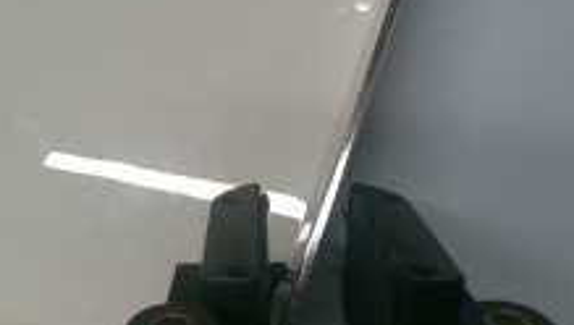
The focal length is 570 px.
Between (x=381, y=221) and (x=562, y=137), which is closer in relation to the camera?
(x=381, y=221)

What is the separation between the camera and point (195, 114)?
13.8 centimetres

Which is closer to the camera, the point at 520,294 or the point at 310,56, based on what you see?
the point at 520,294

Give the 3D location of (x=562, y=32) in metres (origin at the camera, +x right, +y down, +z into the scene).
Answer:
(0.061, -0.028, 0.130)

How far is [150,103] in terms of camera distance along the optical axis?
0.468ft

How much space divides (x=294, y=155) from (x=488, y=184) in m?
0.04

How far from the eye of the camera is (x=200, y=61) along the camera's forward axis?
0.480 feet

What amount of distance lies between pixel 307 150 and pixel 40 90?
0.08 metres

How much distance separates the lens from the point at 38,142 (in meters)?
0.14

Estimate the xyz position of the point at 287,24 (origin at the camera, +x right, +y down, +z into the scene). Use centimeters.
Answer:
(0.0, -3.5, 14.6)

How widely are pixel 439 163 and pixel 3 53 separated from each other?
125mm

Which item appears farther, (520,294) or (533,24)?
(533,24)

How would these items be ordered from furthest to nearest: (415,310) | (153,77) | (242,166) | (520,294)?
(153,77) → (242,166) → (520,294) → (415,310)

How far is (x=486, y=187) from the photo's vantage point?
0.12 meters

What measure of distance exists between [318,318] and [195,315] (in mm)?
44

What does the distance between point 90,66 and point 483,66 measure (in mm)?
100

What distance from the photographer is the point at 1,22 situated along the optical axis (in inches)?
6.66

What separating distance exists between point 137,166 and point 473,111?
77 mm

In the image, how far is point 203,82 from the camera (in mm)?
143

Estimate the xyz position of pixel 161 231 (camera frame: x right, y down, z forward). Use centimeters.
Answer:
(-2.8, 1.5, 12.4)

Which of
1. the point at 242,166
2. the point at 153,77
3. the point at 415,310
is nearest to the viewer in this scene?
the point at 415,310

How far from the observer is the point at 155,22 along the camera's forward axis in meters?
0.16

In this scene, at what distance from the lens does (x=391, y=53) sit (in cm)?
13.7
